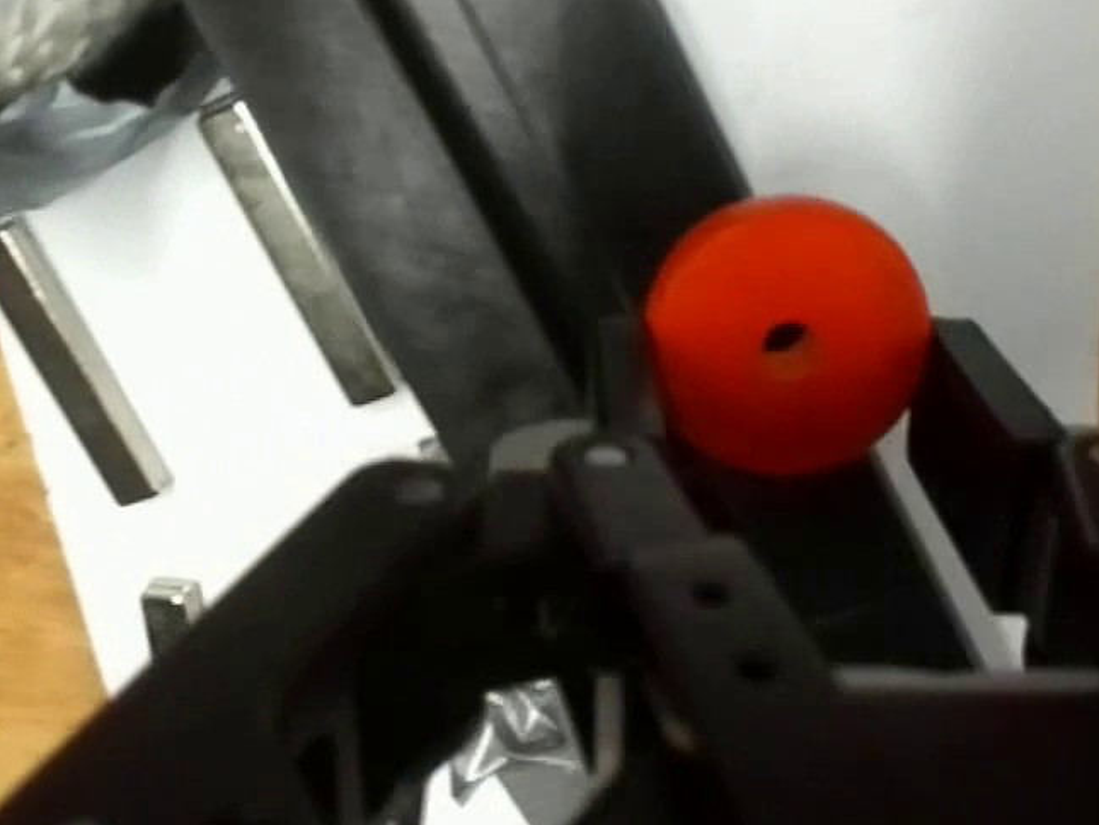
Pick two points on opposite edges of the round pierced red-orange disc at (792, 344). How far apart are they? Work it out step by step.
Real size ≈ 3.6 cm
Edge pixels: (753, 199), (827, 469)
Size in the image = √((827 − 753)² + (469 − 199)²) = 280 px
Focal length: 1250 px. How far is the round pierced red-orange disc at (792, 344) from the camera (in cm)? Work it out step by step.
Depth = focal length × real size ÷ size in the image = 1250 × 3.6 ÷ 280 = 16.1 cm
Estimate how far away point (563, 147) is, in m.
0.19
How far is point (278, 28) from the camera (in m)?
0.19
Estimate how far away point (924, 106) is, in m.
0.20
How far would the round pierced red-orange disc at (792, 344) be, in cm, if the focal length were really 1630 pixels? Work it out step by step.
Depth = focal length × real size ÷ size in the image = 1630 × 3.6 ÷ 280 = 21.0 cm
